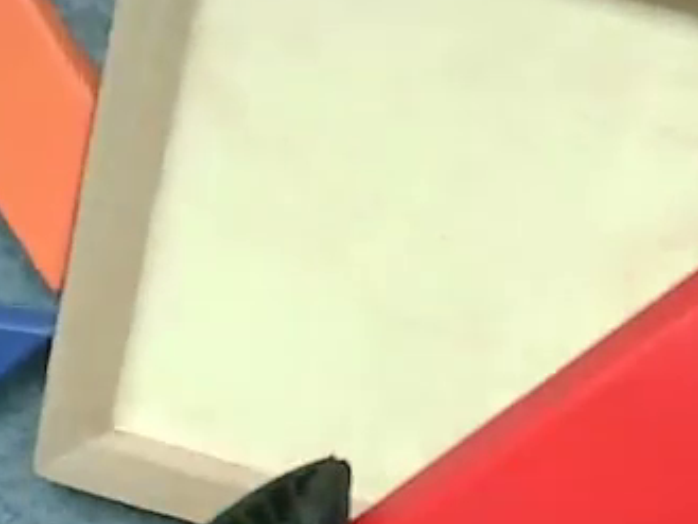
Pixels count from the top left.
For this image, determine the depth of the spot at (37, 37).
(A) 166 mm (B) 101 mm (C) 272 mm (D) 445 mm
(A)
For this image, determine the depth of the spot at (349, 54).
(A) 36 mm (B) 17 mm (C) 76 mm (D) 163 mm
(D)
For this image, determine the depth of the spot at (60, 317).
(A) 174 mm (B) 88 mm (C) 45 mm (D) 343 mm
(A)
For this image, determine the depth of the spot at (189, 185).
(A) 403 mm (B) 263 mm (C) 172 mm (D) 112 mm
(C)
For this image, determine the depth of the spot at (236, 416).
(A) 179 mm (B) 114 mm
(A)
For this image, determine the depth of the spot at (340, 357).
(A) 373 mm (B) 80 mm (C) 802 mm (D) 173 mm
(D)
